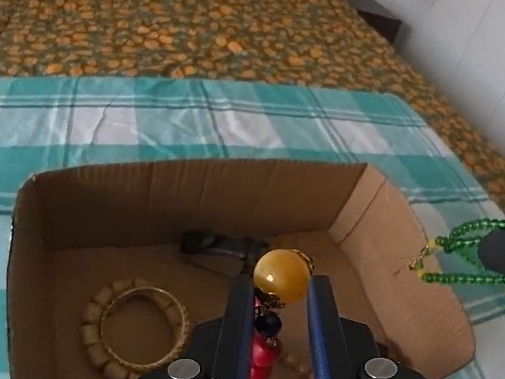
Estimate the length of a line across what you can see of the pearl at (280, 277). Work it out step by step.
Actual size ≈ 1.4 cm
Opposite edges: (272, 294), (295, 252)
Apparent size = √((295 − 272)² + (294 − 252)²) = 48 px
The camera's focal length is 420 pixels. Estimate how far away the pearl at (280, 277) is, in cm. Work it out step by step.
Distance = focal length × actual size / apparent size = 420 × 1.4 / 48 = 12.2 cm
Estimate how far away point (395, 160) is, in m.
0.57
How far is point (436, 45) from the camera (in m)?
2.39
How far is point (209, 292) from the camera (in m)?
0.33
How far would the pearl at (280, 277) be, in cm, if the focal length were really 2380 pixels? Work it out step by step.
Distance = focal length × actual size / apparent size = 2380 × 1.4 / 48 = 69.4 cm
